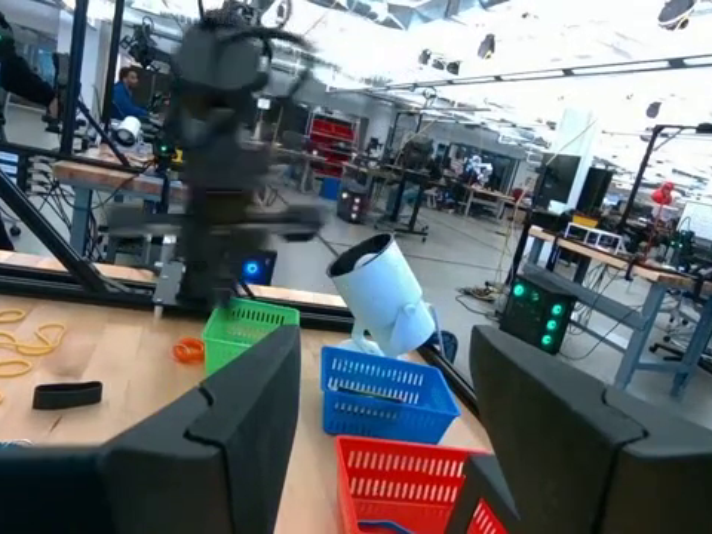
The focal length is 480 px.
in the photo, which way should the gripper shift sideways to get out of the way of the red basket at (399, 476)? Left.
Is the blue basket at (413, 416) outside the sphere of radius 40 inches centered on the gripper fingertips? No.
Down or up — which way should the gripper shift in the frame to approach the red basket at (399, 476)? Down.
